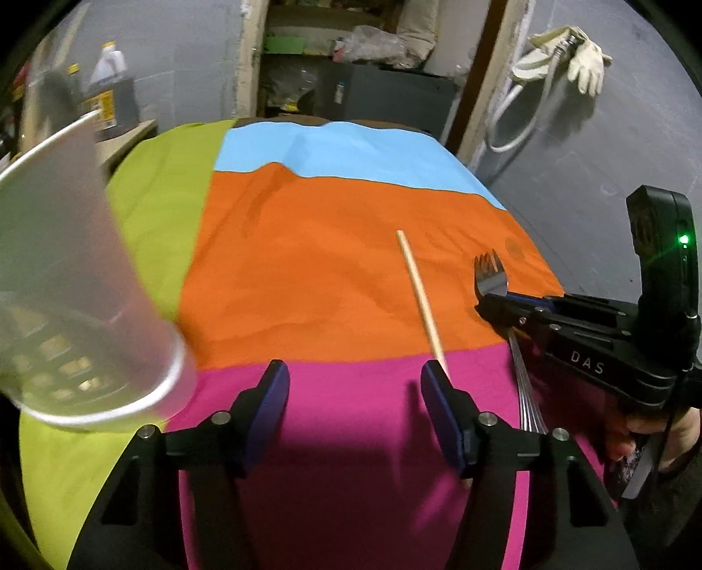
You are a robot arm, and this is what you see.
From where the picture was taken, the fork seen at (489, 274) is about 7.6 in away.
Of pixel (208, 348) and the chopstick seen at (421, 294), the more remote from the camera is the chopstick seen at (421, 294).
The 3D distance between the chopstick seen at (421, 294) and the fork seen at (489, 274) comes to 2.5 in.
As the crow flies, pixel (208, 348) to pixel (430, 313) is 5.4 in.
